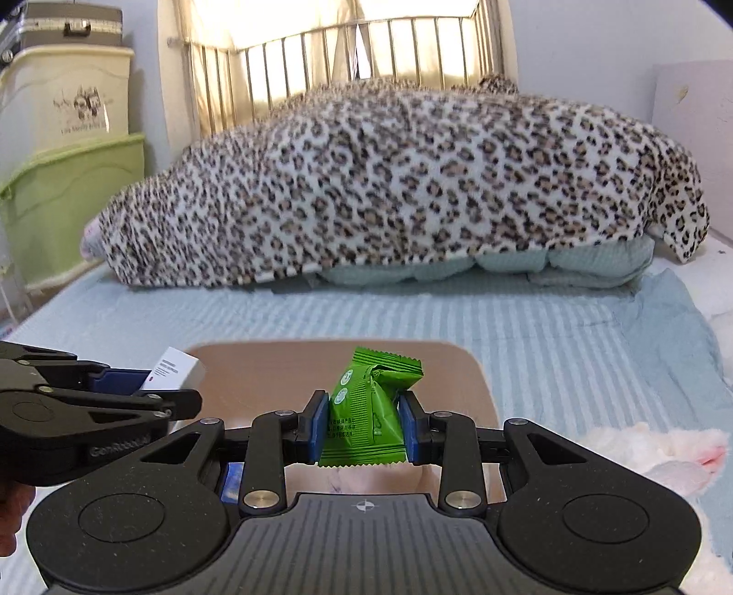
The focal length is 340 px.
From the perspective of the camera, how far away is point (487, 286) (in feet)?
1.96

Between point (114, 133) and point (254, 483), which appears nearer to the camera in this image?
point (254, 483)

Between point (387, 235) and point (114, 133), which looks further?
point (114, 133)

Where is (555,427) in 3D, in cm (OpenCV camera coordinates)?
(20.5, 11.2, 31.2)

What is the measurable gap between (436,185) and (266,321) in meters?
0.35

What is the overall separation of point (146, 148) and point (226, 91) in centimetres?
60.3

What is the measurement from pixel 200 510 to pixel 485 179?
54.2 centimetres

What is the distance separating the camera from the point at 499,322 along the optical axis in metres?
0.49

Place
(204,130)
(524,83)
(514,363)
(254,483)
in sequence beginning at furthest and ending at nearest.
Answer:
1. (204,130)
2. (524,83)
3. (514,363)
4. (254,483)

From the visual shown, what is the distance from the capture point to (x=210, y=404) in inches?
13.64

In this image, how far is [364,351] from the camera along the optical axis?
12.9 cm

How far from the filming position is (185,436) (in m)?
0.08

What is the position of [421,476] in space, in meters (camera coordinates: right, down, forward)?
(0.043, 0.115, 0.234)

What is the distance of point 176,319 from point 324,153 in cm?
41.8

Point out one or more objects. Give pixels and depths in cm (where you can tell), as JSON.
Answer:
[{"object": "leopard-print blanket", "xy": [389, 183], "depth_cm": 51.1}, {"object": "white box", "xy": [176, 369]}, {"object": "light blue striped bed sheet", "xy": [572, 330], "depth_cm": 44.8}, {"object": "green snack packet", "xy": [369, 412], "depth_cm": 11.7}]

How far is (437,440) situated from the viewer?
0.297 feet

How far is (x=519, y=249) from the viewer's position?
1.666 feet

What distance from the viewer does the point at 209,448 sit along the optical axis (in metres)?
0.07
